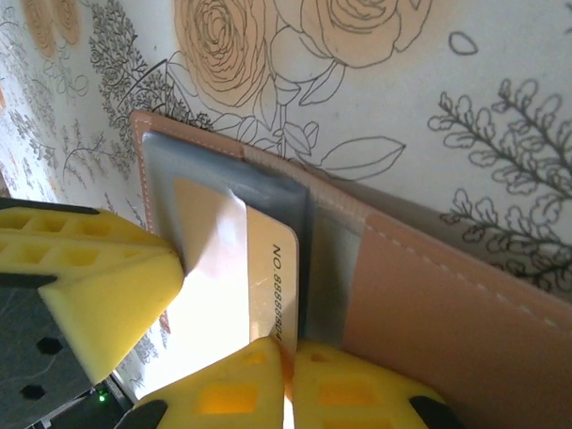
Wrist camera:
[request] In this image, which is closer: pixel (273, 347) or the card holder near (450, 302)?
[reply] The card holder near (450, 302), I think.
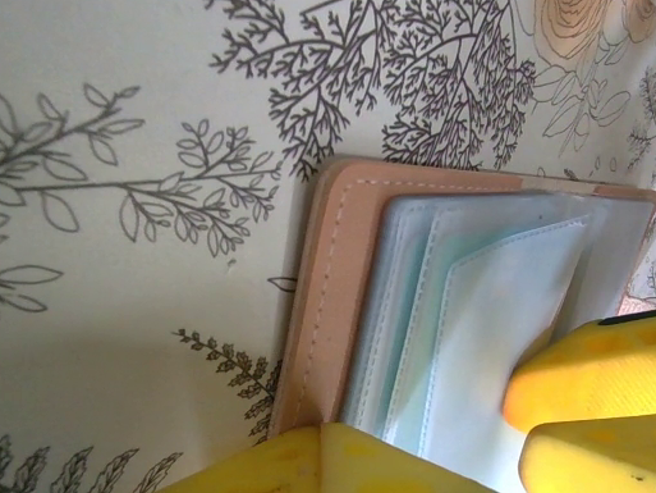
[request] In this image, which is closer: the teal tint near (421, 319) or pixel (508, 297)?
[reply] The teal tint near (421, 319), I think.
